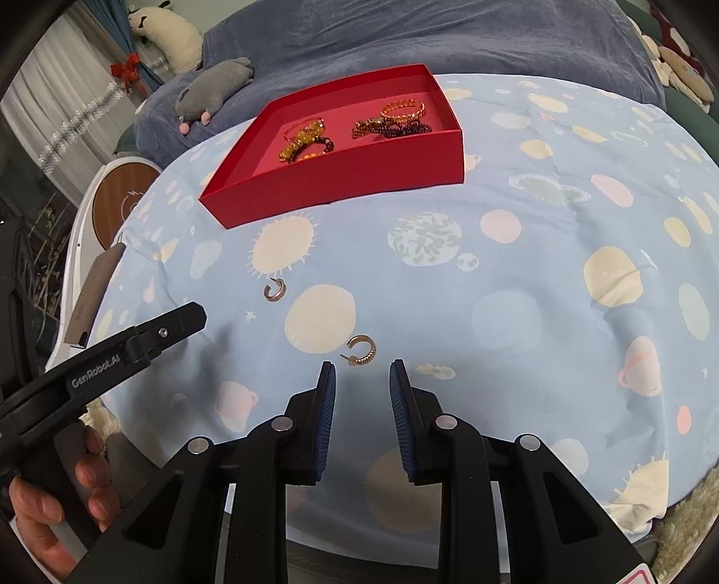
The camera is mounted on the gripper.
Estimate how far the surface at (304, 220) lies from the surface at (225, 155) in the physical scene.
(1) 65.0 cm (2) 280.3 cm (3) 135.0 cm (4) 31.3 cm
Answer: 4
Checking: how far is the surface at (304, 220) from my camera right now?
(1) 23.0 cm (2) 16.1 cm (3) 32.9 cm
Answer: 1
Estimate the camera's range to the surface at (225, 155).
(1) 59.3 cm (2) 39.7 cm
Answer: 2
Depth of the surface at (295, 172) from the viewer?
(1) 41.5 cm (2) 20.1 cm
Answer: 2
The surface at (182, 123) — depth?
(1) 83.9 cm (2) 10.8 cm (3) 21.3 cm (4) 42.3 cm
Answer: 1
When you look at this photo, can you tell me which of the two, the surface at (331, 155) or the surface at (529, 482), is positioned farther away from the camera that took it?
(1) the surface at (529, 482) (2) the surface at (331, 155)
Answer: 2
